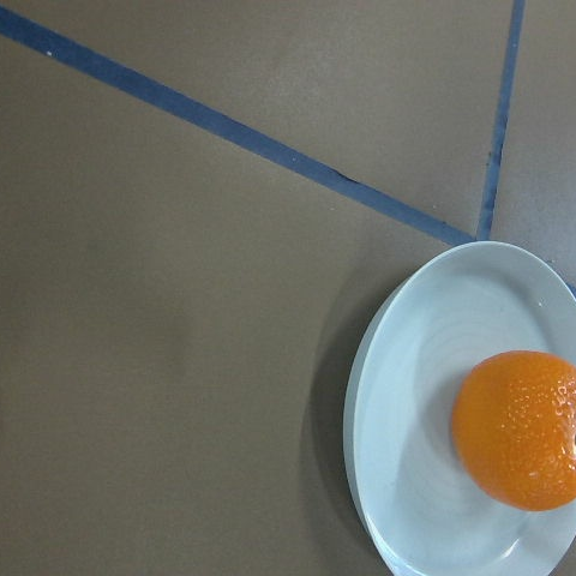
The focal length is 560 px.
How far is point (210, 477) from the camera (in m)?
0.230
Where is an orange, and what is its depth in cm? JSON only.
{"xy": [527, 430], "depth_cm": 26.0}
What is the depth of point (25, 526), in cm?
19.5
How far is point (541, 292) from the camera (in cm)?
32.4
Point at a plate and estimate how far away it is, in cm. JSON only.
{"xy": [412, 396], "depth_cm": 28.2}
